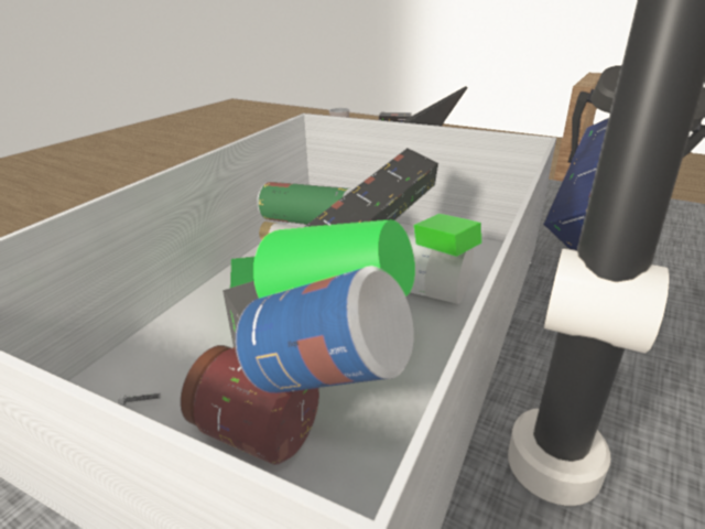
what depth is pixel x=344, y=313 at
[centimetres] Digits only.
28.5
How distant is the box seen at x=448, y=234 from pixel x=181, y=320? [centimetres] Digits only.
33.8
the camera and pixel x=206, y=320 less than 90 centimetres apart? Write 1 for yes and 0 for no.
1
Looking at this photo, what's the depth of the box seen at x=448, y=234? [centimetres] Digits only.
53.0
